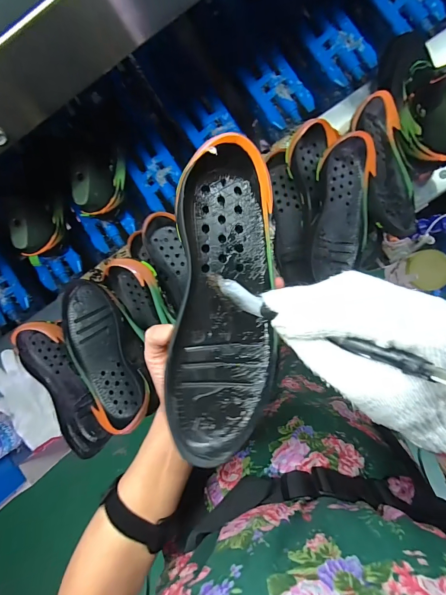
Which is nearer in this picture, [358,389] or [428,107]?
[358,389]

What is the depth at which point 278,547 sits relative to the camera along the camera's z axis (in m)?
0.207

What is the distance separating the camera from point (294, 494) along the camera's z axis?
30.3cm

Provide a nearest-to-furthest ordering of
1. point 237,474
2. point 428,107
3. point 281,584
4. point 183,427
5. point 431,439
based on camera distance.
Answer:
point 281,584 → point 431,439 → point 183,427 → point 237,474 → point 428,107

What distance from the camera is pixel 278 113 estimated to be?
61.6 cm

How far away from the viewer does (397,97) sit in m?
0.517

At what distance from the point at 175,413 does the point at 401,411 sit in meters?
0.169

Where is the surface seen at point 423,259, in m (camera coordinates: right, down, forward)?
(0.367, -0.070, 0.579)

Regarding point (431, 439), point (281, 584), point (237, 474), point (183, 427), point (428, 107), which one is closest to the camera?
point (281, 584)

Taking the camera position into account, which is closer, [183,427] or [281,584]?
[281,584]

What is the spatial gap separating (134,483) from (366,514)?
208mm

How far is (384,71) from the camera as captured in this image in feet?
1.786

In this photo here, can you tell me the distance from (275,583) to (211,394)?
0.429 feet

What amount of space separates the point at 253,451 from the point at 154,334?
193mm

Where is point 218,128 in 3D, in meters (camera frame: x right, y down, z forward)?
(-0.009, -0.333, 0.626)

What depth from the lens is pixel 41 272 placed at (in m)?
0.657

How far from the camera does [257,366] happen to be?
0.280 m

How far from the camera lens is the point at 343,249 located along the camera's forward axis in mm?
492

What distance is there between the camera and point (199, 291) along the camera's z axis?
10.80 inches

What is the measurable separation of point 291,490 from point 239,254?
0.232m

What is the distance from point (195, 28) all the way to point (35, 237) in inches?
28.79

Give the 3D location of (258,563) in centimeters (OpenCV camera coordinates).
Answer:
(2.2, 16.3, 19.4)

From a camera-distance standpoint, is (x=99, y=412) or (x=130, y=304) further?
(x=130, y=304)
